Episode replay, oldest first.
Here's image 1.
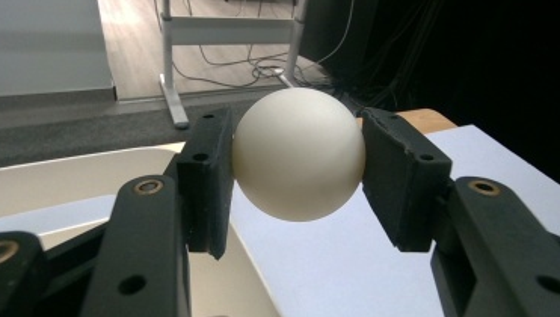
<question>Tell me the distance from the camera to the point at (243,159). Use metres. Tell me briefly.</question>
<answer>0.11 m or so.</answer>
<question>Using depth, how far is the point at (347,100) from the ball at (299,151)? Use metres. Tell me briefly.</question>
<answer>Best guess: 2.12 m.</answer>
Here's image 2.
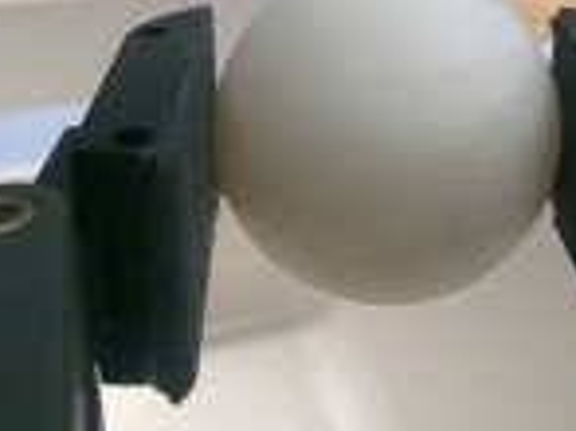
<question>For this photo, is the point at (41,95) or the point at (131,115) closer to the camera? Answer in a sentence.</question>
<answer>The point at (131,115) sits closer.</answer>
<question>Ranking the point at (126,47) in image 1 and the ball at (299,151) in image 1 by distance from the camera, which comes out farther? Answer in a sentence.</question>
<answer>The point at (126,47) in image 1 is deeper.</answer>
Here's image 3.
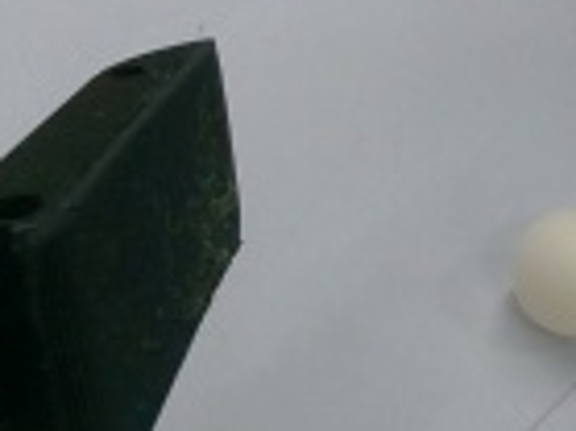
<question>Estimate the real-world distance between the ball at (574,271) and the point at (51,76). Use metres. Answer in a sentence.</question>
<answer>I'd say 0.20 m.</answer>
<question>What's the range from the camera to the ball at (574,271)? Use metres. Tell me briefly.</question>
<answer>0.25 m.</answer>
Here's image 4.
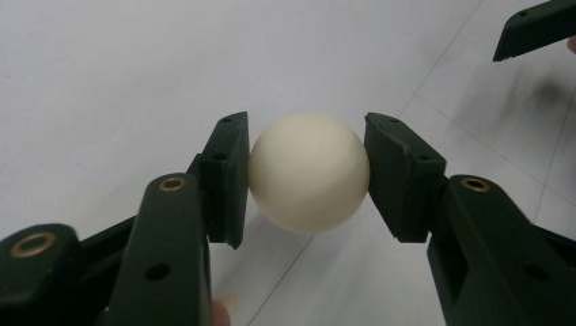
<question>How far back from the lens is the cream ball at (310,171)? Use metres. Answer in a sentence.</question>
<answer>The camera is 0.08 m from the cream ball at (310,171).</answer>
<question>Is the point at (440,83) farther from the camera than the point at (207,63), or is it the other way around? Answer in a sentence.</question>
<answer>The point at (440,83) is the more distant one.</answer>
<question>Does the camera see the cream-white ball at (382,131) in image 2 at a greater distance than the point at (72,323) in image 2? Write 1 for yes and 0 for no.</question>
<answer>1</answer>
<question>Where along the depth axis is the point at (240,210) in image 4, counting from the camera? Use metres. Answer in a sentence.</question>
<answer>The depth is 0.09 m.</answer>
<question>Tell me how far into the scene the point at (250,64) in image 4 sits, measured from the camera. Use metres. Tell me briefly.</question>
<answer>Depth: 0.17 m.</answer>
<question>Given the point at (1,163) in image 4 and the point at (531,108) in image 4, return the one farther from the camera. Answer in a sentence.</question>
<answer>The point at (531,108) in image 4 is more distant.</answer>
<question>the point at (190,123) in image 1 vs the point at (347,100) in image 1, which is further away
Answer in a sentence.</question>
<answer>The point at (347,100) in image 1 is the farther one.</answer>
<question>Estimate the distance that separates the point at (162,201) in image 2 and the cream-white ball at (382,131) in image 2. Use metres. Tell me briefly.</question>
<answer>About 0.03 m apart.</answer>
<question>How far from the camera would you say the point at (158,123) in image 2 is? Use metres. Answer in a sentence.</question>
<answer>It's 0.09 m away.</answer>
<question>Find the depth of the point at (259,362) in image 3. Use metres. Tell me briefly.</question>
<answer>Looks like 0.27 m.</answer>
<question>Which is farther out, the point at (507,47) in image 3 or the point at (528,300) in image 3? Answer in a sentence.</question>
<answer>I'd go with the point at (507,47) in image 3.</answer>
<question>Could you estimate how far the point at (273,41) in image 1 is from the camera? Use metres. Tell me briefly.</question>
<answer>About 1.99 m.</answer>
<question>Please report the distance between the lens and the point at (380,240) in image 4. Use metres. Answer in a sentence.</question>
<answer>The depth is 0.14 m.</answer>
